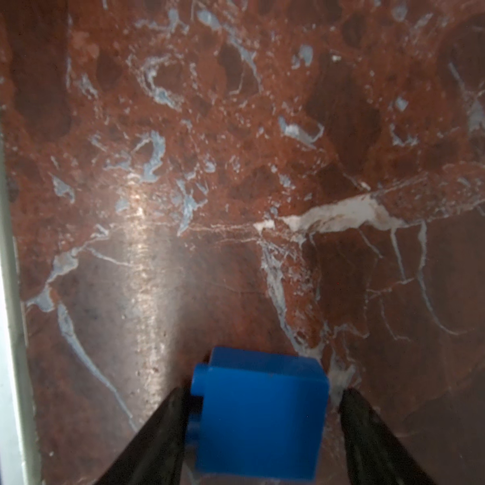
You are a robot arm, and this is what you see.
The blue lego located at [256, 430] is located 10 millimetres from the end effector's fingertips.
